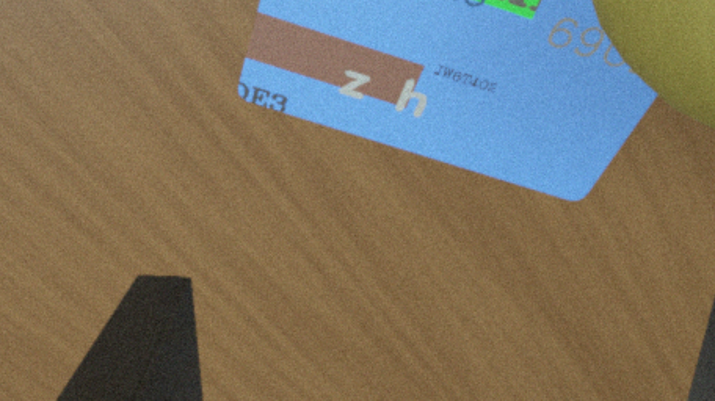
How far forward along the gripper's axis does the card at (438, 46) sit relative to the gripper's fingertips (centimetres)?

Looks like 7cm.

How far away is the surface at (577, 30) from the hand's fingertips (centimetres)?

Around 8cm to the surface at (577, 30).

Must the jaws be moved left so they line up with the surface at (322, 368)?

Yes.

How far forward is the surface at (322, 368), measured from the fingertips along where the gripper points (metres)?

0.10m more.

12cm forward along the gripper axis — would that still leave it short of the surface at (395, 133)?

No.

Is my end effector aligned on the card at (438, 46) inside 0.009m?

No.

